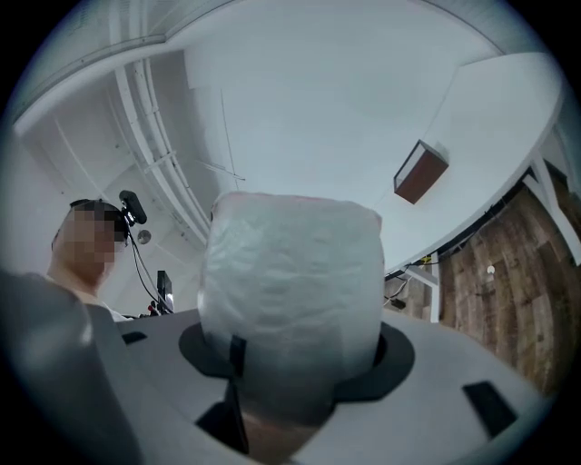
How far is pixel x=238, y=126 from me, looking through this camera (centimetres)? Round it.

About 96 centimetres.

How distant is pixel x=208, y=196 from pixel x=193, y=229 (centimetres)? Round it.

Just about 66 centimetres.

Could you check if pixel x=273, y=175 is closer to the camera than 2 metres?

yep

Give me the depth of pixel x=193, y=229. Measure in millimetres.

1918 millimetres from the camera.

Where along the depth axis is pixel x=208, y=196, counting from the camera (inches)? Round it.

Roughly 87 inches.

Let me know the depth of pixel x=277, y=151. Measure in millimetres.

Looks like 1005 millimetres.

